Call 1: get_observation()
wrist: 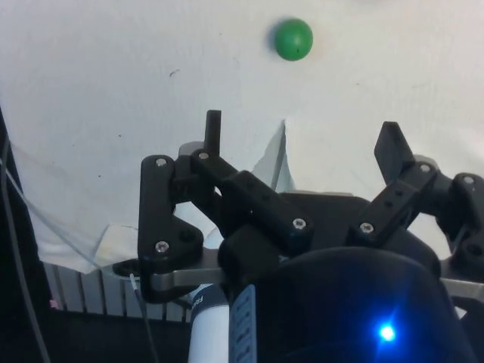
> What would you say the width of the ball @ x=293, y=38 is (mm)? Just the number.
40
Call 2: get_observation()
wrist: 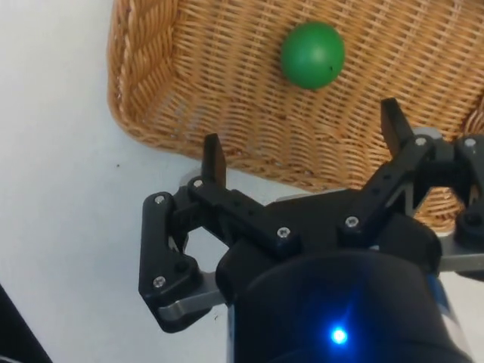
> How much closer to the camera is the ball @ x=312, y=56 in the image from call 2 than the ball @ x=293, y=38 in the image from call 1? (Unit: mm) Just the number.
192
